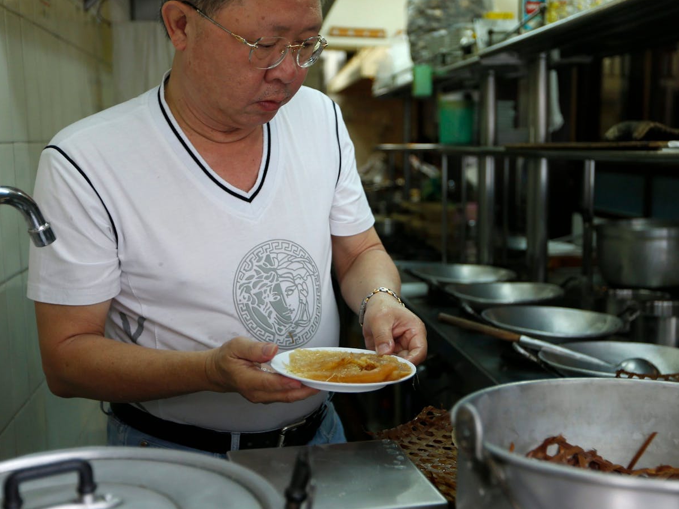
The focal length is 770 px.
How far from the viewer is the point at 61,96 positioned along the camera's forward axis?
2700mm

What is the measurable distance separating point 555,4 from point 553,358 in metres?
1.26

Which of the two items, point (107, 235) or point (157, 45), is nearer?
point (107, 235)

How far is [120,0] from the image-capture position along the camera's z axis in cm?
364

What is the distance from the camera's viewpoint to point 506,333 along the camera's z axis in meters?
1.94

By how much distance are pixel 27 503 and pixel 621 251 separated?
2124mm

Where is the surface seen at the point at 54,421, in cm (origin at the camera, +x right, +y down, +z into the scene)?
(-90, 53, 245)

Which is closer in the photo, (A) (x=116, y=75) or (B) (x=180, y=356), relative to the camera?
(B) (x=180, y=356)

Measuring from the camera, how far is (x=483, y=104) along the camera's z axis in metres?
3.58

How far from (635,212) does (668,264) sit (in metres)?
2.04

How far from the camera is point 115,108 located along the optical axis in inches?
58.1

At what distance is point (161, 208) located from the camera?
4.61 ft

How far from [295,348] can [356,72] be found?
4.96 meters

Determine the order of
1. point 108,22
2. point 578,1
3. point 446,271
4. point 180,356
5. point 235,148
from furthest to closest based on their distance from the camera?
point 108,22, point 446,271, point 578,1, point 235,148, point 180,356

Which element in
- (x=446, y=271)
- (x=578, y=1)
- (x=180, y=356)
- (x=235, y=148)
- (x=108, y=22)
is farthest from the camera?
(x=108, y=22)

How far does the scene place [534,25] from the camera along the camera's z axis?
280 cm

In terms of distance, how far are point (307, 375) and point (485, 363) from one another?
82 centimetres

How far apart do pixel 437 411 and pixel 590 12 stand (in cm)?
131

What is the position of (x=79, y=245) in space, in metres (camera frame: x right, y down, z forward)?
(-0.45, -0.02, 1.34)

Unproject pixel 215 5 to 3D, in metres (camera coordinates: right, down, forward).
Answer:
(-0.22, -0.43, 1.35)

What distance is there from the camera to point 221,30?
135 cm

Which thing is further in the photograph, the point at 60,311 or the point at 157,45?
the point at 157,45

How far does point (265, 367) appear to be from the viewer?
1.19 metres
